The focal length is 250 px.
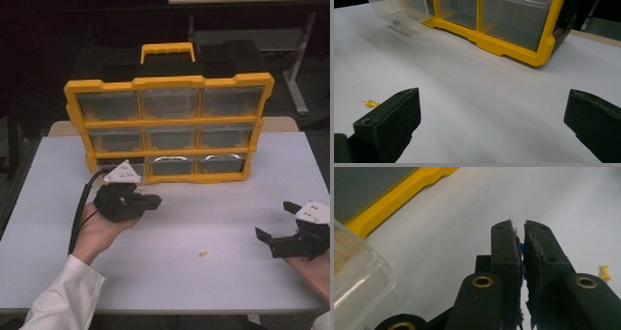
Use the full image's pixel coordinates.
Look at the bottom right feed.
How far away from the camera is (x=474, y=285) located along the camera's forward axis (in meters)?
0.071

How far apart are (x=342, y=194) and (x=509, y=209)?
0.512 feet

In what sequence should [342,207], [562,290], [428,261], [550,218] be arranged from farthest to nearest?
[550,218], [428,261], [342,207], [562,290]

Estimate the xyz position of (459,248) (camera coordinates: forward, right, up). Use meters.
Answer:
(0.243, -0.017, 0.000)

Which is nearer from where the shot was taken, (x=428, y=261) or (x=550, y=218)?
(x=428, y=261)

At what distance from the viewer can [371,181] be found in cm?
21.7

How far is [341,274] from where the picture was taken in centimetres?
22.6

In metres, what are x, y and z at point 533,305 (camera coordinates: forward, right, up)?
(0.085, 0.019, -0.019)

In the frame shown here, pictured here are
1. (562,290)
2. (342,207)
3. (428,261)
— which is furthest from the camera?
(428,261)

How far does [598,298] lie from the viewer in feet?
0.210

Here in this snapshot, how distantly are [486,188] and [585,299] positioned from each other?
0.764 ft

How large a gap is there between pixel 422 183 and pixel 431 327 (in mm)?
221

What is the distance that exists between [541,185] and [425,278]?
16.7 cm

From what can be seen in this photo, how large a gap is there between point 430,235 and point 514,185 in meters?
0.114

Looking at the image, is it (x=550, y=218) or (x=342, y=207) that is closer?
(x=342, y=207)

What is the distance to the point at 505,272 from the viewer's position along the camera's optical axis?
0.079m

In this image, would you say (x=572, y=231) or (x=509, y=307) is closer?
(x=509, y=307)

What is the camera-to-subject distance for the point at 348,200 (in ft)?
0.683

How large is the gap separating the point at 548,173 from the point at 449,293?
0.616 feet

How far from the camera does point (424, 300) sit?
21.9cm

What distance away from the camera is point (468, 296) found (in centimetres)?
6.7

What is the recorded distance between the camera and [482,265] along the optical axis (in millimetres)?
88

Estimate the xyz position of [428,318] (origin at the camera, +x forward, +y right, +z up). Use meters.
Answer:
(0.212, -0.040, -0.056)
